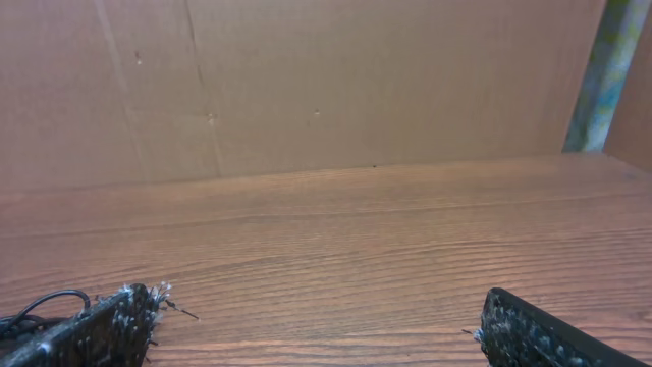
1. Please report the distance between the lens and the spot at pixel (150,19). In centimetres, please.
52.8cm.
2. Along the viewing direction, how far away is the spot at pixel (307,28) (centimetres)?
53.9cm.
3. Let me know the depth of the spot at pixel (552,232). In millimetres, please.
412mm.
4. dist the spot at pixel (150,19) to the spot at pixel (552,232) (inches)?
26.1in.
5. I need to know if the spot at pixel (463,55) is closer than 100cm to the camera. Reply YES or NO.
YES.
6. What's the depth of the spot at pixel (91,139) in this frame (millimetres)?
606mm.
